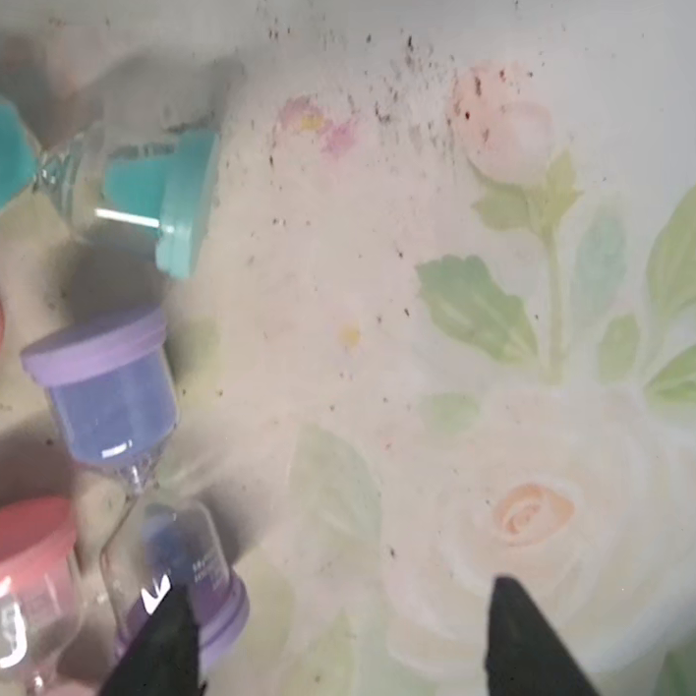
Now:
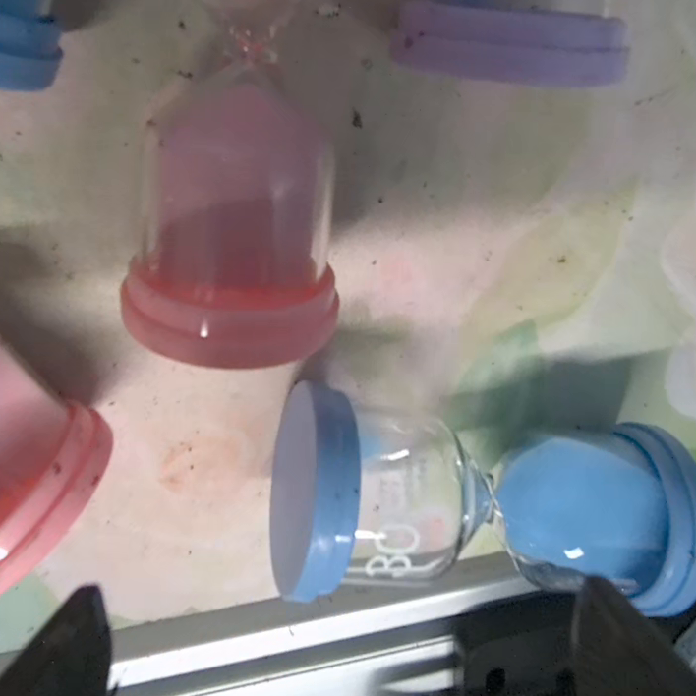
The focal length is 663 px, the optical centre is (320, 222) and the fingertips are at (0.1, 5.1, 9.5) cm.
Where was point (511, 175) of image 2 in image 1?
[256, 642]
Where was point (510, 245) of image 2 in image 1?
[276, 683]
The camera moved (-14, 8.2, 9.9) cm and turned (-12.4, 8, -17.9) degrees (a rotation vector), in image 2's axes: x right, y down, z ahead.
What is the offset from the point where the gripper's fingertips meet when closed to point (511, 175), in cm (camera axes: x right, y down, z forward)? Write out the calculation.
Match in image 1: (256, 642)
Lens distortion: small
Corrected for the turn = (256, 642) rotated by (12.4, -8, 17.9) degrees = (75, 425)
Shift in x = 75 − 511 = -436 px
Pixels from centre = 75 − 320 = -245 px
Depth = (focal length × move right − pixels from centre × move ahead) / shift = (663 × (-14) − (-245) × 9.9) / (-436) = (-9282 − (-2425.5)) / (-436) = -6856.5 / (-436) = 15.7 cm
Right of the camera = (x − centre x) × depth / focal length = (511 − 320) × 15.7 / 663 = 4.5 cm
Down from the camera = (y − centre y) × depth / focal length = (175 − 222) × 15.7 / 663 = -1.1 cm
Offset = (right, down, depth) − fingertips = (4.5, -1.1, 15.7) − (0.1, 5.1, 9.5) = (4.4, -6.2, 6.2) cm
Between the fingers? no
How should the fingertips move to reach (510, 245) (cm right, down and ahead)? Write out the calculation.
Match in image 1: (276, 683)
Lens distortion: small
Corrected for the turn = (276, 683) rotated by (12.4, -8, 17.9) degrees = (84, 463)
Shift in x = 84 − 510 = -426 px
Pixels from centre = 84 − 320 = -236 px
Depth = (focal length × move right − pixels from centre × move ahead) / shift = (663 × (-14) − (-236) × 9.9) / (-426) = (-9282 − (-2336.4)) / (-426) = -6945.6 / (-426) = 16.3 cm
Right of the camera = (x − centre x) × depth / focal length = (510 − 320) × 16.3 / 663 = 4.7 cm
Down from the camera = (y − centre y) × depth / focal length = (245 − 222) × 16.3 / 663 = 0.6 cm
Offset = (right, down, depth) − fingertips = (4.7, 0.6, 16.3) − (0.1, 5.1, 9.5) = (4.6, -4.5, 6.8) cm
Between the fingers? no
